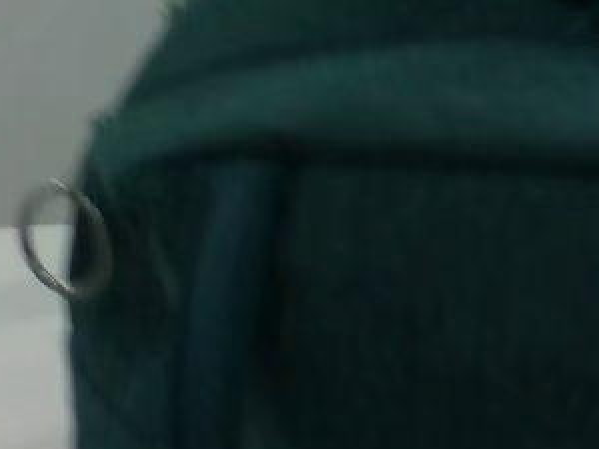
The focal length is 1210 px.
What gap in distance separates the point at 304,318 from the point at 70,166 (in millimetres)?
1297

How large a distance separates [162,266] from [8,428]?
27.8 cm

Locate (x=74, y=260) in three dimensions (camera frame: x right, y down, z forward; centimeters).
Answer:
(-5.8, 0.9, 31.1)

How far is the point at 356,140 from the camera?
264 millimetres

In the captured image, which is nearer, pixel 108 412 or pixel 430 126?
pixel 430 126

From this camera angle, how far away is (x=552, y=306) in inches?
10.54

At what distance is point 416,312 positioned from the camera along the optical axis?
27.1 cm

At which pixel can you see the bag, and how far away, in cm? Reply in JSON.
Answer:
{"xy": [496, 374], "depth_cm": 27.5}

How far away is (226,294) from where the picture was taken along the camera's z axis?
0.889ft

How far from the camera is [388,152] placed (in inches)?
10.36

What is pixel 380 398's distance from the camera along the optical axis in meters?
0.280

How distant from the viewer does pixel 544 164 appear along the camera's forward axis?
0.259 m

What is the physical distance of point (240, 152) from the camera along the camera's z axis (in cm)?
26.7

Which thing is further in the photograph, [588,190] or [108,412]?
[108,412]

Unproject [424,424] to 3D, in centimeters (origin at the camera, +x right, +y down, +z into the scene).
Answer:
(2.9, 4.6, 28.2)

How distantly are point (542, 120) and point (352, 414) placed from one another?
0.081 metres

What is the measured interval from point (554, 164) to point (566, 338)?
0.040 m
